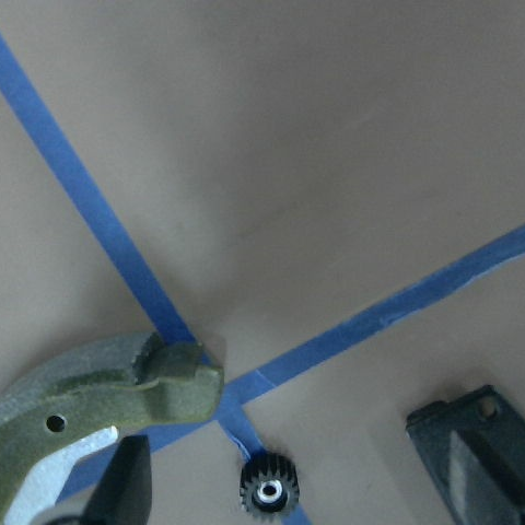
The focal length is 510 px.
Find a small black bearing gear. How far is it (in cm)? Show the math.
Pixel: (268, 476)
Edges: (241, 486), (298, 486)
Span in pixels = 298 - 241 = 57 px
True span: about 2.1 cm
Depth = focal length * true span / span in pixels = 510 * 2.1 / 57 = 18.8 cm
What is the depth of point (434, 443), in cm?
17.8
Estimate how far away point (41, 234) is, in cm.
17.4
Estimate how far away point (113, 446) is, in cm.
18.8
